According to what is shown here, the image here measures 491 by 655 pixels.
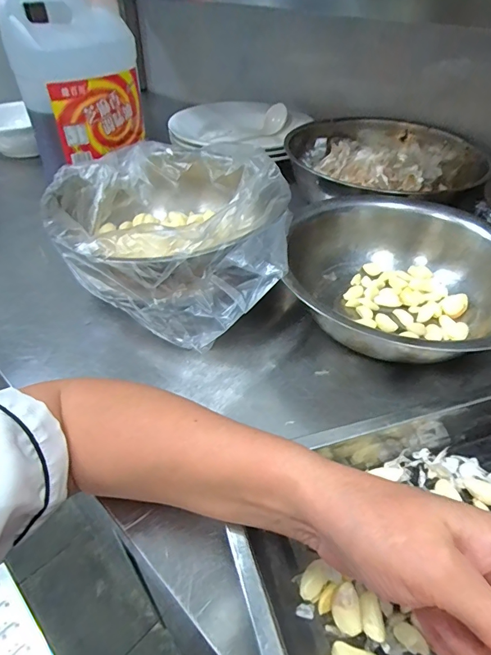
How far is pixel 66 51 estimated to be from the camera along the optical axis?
0.623 metres

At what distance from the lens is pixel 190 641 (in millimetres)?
925

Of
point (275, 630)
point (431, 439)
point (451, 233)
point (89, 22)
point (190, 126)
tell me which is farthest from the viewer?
point (190, 126)

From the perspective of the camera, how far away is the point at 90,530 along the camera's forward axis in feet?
3.690

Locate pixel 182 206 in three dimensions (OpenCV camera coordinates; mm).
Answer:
(-94, -179, 612)

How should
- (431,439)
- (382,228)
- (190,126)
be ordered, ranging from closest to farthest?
(431,439) < (382,228) < (190,126)

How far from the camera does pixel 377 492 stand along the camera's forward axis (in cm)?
19.5

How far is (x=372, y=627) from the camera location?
0.832 feet

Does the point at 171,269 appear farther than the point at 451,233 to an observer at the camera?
No

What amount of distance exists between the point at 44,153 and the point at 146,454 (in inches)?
32.44

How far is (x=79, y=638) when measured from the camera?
0.954 metres

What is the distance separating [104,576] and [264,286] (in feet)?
3.289

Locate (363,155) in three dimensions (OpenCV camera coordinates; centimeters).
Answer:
(18.3, -26.7, 64.3)

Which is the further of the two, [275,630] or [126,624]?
[126,624]

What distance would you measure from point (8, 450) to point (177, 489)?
0.334 ft

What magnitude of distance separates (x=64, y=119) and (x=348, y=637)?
0.725m

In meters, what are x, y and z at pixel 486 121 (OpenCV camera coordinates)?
(0.562, -0.481, 0.966)

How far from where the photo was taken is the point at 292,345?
1.492ft

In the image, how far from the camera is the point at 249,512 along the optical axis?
0.244m

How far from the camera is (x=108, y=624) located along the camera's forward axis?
3.187ft

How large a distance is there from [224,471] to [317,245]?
355mm

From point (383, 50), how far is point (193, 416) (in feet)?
3.307

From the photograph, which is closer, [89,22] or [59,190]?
[59,190]
